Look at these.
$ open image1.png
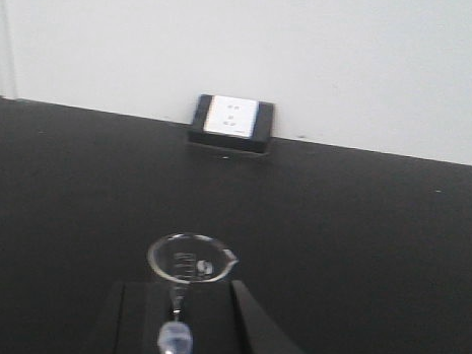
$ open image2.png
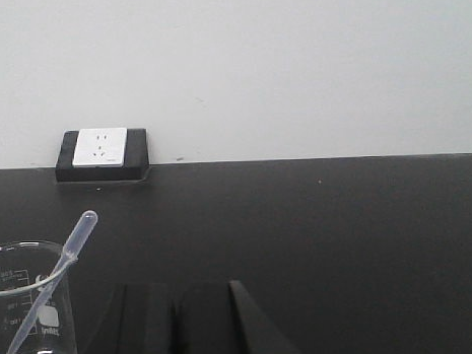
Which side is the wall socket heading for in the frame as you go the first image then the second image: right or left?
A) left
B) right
A
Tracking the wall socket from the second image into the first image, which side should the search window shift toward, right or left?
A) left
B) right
B
